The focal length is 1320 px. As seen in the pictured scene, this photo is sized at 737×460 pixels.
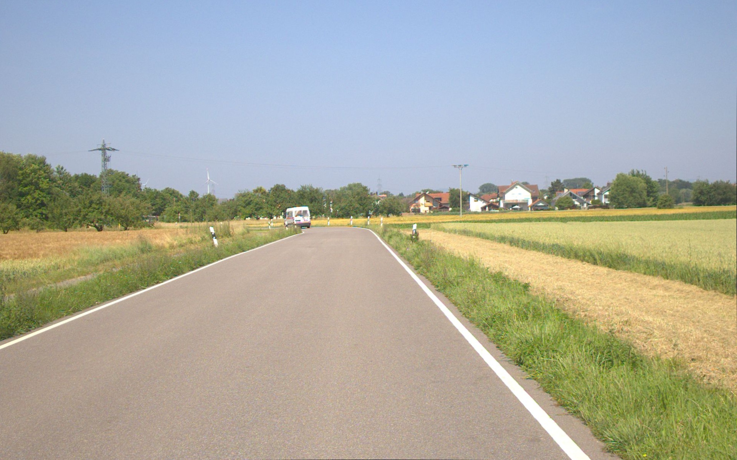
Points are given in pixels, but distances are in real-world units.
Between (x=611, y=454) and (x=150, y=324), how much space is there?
1070 centimetres

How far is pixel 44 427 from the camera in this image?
9279 millimetres

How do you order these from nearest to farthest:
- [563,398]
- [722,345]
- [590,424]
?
[590,424] < [563,398] < [722,345]

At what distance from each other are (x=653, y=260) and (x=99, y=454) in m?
29.9

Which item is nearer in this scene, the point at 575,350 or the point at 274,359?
the point at 575,350

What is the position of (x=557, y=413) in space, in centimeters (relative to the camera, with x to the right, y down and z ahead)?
(143, 140, 982)

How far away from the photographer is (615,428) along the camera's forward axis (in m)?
8.75

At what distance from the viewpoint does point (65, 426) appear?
9365mm

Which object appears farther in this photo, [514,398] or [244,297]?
[244,297]

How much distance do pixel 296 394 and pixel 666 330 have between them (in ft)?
31.1

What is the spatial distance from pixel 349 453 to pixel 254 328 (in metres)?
8.40

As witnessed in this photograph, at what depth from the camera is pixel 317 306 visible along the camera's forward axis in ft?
65.1

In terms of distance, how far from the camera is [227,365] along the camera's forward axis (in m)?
12.6

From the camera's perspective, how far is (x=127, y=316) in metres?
19.4

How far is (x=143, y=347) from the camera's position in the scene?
14628 mm

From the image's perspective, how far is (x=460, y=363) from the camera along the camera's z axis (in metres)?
12.8

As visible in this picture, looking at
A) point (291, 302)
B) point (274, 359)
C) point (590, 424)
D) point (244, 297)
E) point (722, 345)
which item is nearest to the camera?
point (590, 424)

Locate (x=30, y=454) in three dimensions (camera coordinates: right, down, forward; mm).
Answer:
(-2120, 1443, 8324)

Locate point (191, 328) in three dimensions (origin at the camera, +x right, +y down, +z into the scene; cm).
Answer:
(-225, 132, 1690)

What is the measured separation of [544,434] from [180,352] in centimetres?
601

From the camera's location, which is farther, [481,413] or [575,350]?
[575,350]

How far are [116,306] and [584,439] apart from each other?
1427cm

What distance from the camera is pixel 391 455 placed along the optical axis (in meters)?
8.04
